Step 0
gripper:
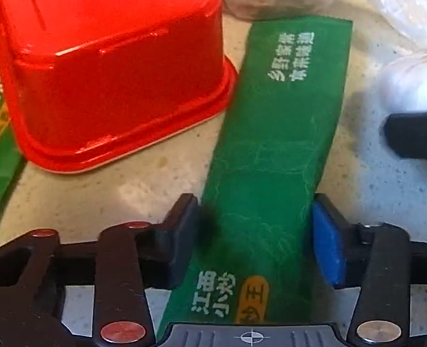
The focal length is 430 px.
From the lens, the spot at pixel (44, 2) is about 16.5 cm away.
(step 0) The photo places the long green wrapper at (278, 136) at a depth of 18.0 cm.
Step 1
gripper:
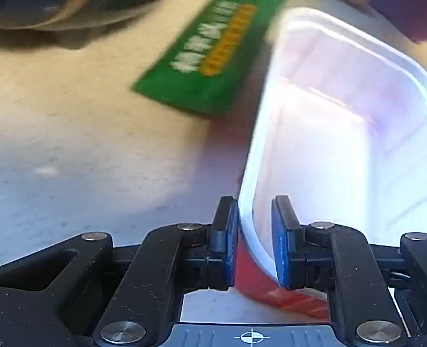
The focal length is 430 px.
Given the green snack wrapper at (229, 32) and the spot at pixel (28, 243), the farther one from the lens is the green snack wrapper at (229, 32).
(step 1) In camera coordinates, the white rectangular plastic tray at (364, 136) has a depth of 25.0 cm.
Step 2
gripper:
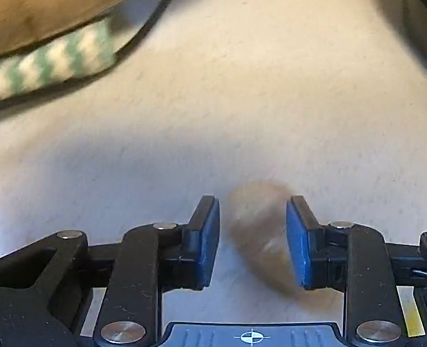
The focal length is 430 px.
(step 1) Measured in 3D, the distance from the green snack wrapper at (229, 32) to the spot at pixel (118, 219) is 14.6 cm.
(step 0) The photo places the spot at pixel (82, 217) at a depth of 18.6 cm.
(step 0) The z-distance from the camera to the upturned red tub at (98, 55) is 15.5 cm.
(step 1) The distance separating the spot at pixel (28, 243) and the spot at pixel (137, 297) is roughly 12.9 cm.
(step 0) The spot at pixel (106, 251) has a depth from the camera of 9.1 cm.
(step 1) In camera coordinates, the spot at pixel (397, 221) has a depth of 20.7 cm.
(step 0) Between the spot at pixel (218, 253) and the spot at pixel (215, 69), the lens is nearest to the spot at pixel (218, 253).
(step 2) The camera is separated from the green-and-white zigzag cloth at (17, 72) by 20.6 cm.
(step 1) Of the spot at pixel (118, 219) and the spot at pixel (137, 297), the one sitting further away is the spot at pixel (118, 219).
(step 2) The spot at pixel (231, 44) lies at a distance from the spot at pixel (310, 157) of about 9.9 cm.
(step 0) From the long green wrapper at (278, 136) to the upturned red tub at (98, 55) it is 8.0 cm.
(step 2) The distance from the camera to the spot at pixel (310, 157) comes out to 24.6 cm.
